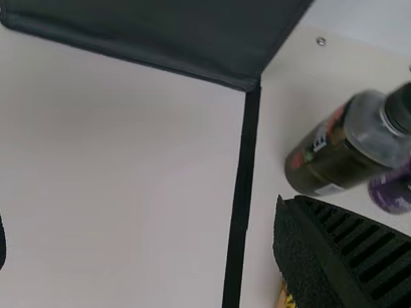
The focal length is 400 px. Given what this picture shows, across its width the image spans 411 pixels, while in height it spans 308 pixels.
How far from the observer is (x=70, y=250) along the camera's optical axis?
35.9 centimetres

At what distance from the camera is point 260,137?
18.38 inches

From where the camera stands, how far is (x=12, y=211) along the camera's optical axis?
35.7 centimetres

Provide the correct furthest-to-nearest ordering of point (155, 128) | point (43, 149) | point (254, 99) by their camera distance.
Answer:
point (254, 99)
point (155, 128)
point (43, 149)

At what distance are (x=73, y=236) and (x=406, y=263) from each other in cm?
33.3

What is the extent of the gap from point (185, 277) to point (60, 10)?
299 mm

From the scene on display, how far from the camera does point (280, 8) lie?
1.233ft

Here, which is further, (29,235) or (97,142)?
(97,142)

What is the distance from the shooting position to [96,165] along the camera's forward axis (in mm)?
398

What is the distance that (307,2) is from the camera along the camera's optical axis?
36.9 centimetres

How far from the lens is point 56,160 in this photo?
15.25 inches

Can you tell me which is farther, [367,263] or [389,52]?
[389,52]

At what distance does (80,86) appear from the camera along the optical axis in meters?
0.425

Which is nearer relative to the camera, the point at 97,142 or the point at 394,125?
the point at 394,125

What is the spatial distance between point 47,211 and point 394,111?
31.5cm

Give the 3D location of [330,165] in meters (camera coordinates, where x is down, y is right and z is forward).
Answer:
(0.012, 0.116, 0.383)

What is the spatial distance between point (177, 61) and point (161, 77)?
26mm

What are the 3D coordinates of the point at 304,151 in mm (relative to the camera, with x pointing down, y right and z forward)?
(-1, 99, 414)

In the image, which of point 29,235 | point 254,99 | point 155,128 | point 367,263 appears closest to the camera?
point 367,263

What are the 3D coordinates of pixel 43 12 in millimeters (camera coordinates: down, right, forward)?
(-148, -169, 407)

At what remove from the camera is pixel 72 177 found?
386 millimetres

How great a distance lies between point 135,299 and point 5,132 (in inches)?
8.32

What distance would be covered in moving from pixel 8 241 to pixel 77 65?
0.203 meters
